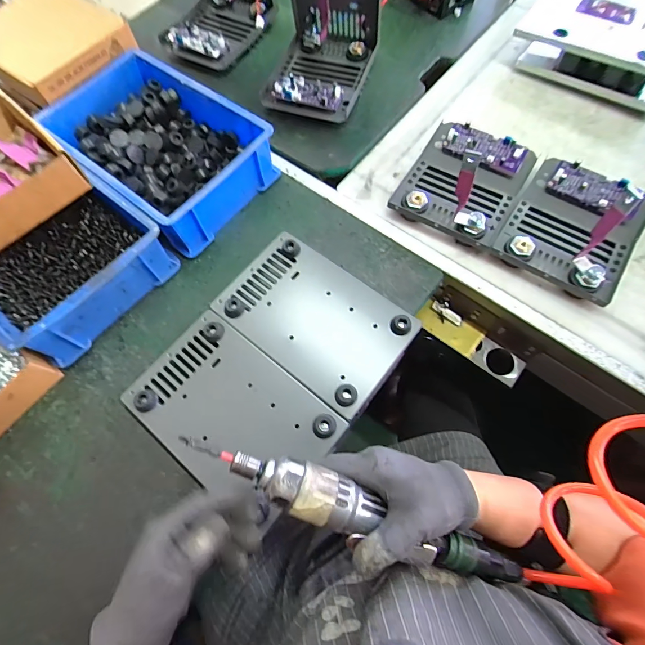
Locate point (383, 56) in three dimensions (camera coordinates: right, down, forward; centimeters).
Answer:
(11.3, -49.1, 67.4)

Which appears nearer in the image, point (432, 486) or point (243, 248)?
point (432, 486)

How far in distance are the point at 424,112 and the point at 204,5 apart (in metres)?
0.504

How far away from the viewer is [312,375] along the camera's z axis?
1.422 ft

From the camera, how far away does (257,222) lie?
539 mm

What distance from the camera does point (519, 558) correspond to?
0.326 meters

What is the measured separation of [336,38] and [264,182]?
342 mm

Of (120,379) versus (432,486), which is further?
(120,379)

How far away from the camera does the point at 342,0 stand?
614 mm

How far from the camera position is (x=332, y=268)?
1.595 ft

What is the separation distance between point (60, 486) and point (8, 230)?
0.300 m

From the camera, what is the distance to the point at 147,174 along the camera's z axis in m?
0.530

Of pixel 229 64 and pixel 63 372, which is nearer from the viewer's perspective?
pixel 63 372

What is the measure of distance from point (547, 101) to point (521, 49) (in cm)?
12.2

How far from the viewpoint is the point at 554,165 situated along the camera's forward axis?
0.531 m

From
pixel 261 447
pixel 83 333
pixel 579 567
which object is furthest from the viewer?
pixel 83 333

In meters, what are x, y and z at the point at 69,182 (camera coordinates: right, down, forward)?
(-0.304, -0.168, 0.440)

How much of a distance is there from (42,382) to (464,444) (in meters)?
0.592

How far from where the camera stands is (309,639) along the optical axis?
294 mm

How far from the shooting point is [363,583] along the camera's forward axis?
34.0 cm

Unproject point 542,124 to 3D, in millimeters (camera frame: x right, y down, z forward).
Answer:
(362, -327, 602)

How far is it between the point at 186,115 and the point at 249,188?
7.00 inches

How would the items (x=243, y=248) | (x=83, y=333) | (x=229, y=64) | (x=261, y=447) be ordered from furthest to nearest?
(x=229, y=64), (x=243, y=248), (x=83, y=333), (x=261, y=447)
